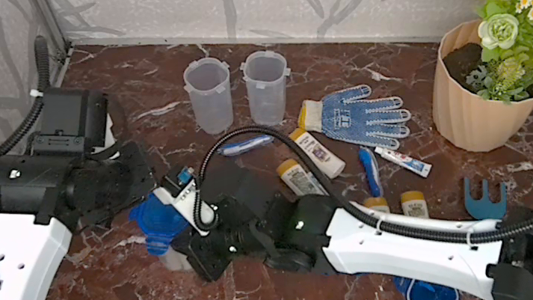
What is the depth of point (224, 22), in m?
1.234
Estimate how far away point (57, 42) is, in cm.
123.1
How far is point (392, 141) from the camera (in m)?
1.063
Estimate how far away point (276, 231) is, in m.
0.628
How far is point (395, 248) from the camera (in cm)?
53.7
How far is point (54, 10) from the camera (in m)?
1.190
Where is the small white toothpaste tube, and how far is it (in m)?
(424, 170), 1.016 m
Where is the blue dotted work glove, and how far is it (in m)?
(379, 121), 1.089 m
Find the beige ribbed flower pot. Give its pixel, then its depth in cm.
(472, 121), 95.2 cm
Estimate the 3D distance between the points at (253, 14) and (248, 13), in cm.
1.2
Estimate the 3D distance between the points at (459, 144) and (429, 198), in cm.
12.6
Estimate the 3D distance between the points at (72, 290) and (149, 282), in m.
0.123
